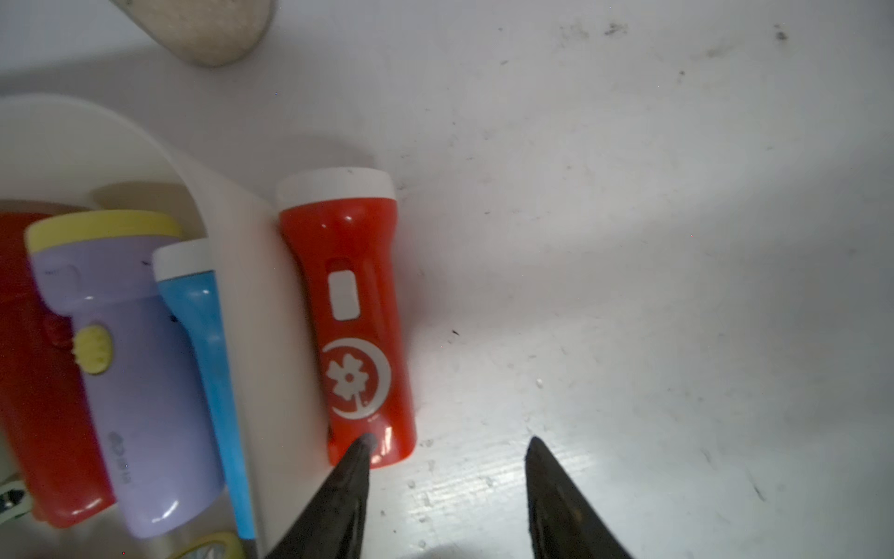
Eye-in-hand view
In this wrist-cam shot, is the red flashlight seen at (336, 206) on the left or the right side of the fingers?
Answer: Left.
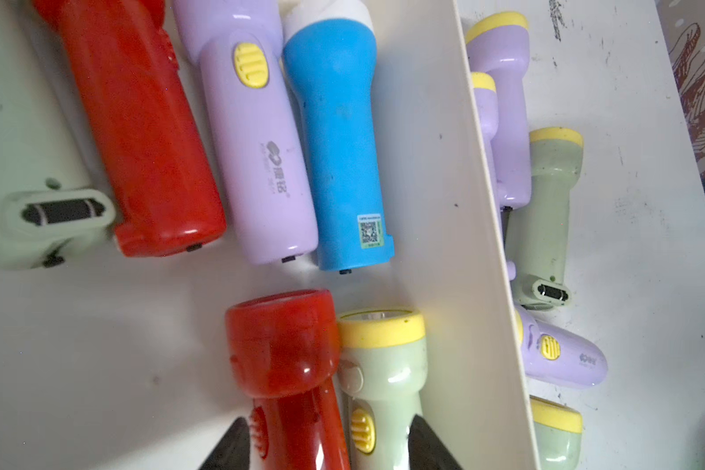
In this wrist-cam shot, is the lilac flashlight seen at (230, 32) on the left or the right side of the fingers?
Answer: Left.
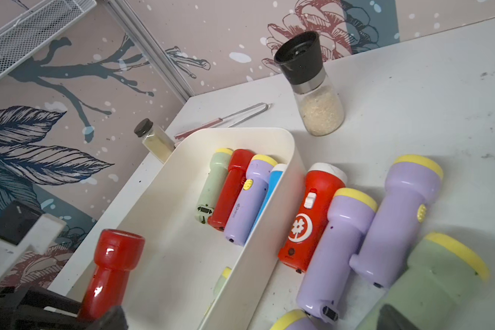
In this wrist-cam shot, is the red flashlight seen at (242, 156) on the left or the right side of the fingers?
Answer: Left.
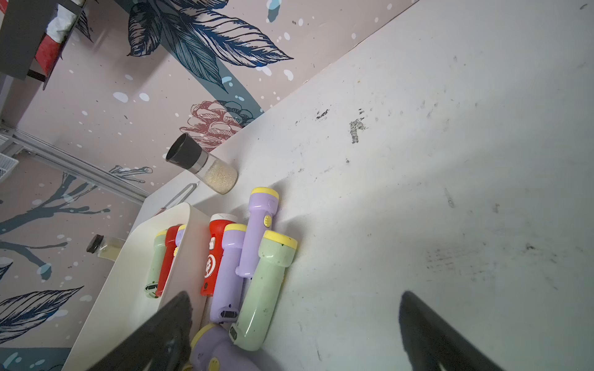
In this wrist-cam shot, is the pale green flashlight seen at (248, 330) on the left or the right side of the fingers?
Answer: Left.
